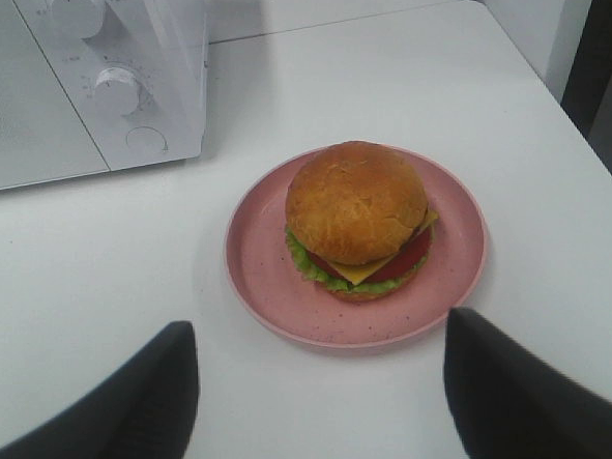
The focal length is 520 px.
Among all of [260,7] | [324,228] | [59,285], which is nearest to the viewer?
[324,228]

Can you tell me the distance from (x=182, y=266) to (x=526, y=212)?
30.1cm

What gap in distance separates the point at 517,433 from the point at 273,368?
0.31m

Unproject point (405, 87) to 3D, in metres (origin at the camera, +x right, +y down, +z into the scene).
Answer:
(0.112, -0.160, 0.580)

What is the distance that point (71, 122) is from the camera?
46.6 cm

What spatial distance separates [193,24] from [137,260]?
0.29 metres

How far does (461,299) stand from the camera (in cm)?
37.2

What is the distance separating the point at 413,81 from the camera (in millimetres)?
585

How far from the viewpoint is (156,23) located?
0.42 m

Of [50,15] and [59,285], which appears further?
[59,285]

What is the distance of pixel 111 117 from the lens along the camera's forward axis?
1.528ft

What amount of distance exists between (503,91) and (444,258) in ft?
0.81

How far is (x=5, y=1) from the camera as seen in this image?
1.254ft

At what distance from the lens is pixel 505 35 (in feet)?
2.04

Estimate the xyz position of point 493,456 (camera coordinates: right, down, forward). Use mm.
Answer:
(34, 41, 96)

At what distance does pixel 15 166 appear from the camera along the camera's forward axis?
0.49m

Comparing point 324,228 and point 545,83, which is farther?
point 545,83

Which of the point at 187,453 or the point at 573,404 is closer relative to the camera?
the point at 573,404

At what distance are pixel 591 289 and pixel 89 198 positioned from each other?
45.4 cm

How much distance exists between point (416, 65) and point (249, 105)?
0.662 feet

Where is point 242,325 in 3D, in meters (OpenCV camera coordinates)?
(-0.049, 0.075, 0.408)

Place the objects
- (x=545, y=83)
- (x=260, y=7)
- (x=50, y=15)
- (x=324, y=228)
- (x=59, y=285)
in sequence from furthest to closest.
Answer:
(x=260, y=7), (x=545, y=83), (x=59, y=285), (x=50, y=15), (x=324, y=228)

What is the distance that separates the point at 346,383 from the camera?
0.37 metres
